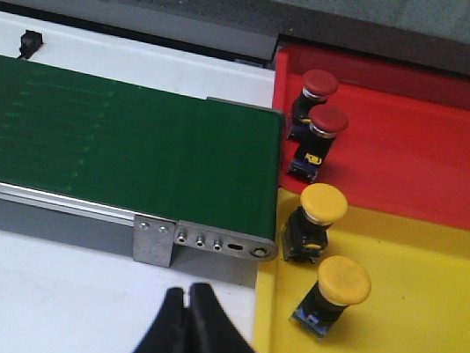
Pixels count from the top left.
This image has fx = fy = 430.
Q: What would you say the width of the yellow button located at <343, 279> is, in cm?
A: 3.7
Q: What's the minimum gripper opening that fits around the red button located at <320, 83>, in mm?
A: 34
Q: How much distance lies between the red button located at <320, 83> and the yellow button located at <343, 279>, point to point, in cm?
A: 22.4
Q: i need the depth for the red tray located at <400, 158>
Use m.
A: 0.496
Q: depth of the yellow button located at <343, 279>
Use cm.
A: 30.5
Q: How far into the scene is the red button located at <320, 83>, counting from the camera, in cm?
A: 44.2
